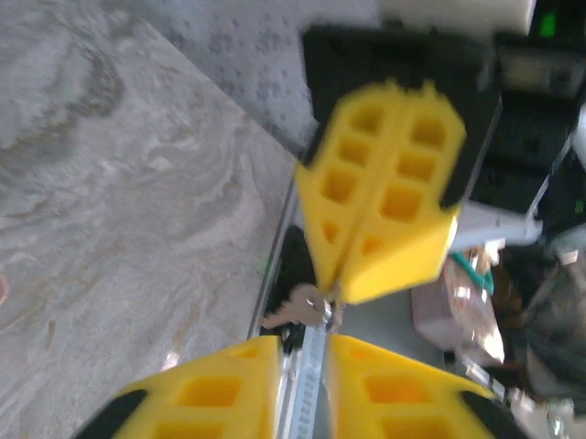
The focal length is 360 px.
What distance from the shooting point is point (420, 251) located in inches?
3.92

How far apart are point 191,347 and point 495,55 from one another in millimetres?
387

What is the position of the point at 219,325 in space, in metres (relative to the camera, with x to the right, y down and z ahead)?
(-0.094, 0.127, 0.432)

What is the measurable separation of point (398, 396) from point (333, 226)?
0.158 feet

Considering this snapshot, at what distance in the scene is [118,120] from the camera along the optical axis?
1.481ft

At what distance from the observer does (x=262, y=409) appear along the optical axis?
0.06 metres

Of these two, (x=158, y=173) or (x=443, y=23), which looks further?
(x=158, y=173)

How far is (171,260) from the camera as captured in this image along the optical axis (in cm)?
42.3

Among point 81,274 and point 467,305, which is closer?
point 81,274

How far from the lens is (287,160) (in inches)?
27.01

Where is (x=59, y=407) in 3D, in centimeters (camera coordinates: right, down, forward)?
(-19.7, 15.5, 29.3)

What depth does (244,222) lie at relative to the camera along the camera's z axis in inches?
21.04

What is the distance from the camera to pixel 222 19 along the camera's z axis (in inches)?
23.78

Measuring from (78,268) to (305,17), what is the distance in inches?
19.61

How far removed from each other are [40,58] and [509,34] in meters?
0.48

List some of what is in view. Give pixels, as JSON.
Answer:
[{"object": "small silver key", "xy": [306, 306]}]

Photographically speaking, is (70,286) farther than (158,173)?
No

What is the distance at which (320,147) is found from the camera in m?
0.11
